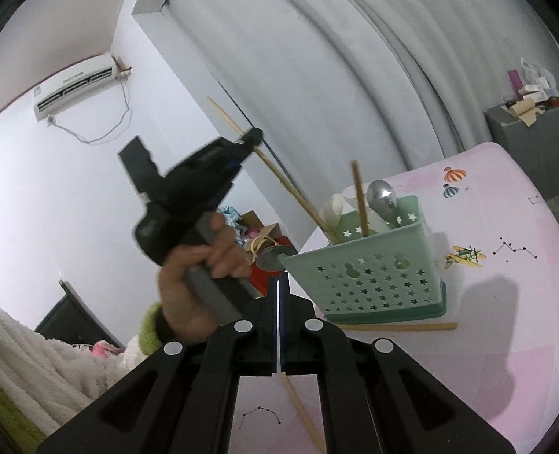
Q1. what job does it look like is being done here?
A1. it looks like utensils and sticks are being put into or taken out of a holder on the table.

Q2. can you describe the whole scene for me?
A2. a green basket with holes in it sits on a pale pink patterned surface, holding spoons and wooden sticks, with more sticks lying nearby. a hand is holding a black device on the left, and a black gripper reaches in from the bottom. there's a white wall with an air conditioner in the background.

Q3. Please compare the green utensil basket seen at column 373, row 274 and the white spoon seen at column 335, row 206 and say which is nearer to the camera.
A3. the green utensil basket

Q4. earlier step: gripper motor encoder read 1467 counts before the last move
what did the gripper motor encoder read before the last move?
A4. it read 1467 counts.

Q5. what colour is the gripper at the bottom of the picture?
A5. the gripper is black.

